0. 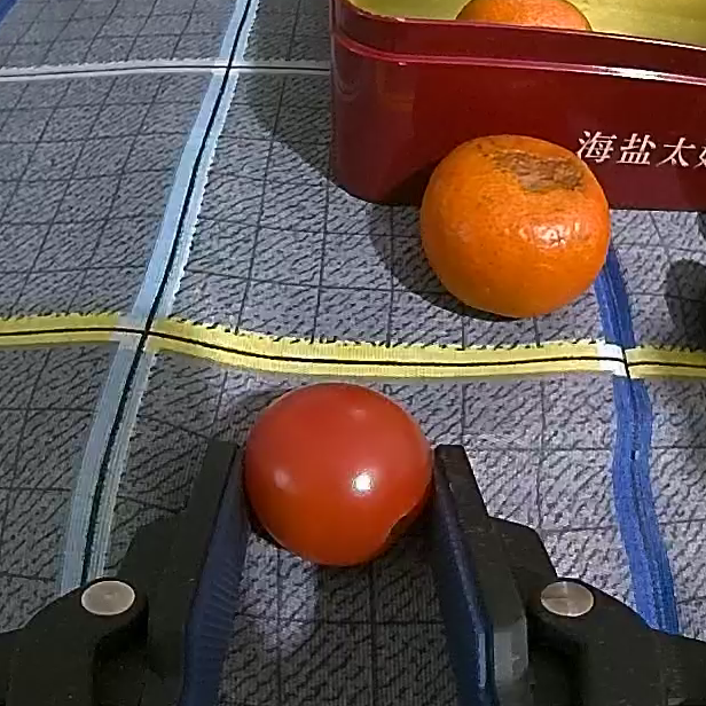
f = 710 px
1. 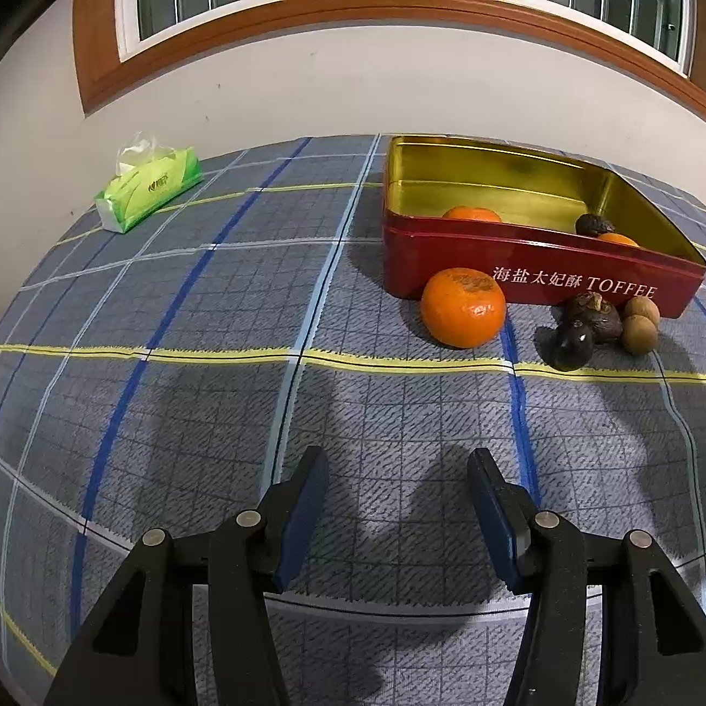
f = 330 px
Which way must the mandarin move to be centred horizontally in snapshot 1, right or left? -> Left.
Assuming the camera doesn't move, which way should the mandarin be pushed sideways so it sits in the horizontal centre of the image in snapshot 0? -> Left.
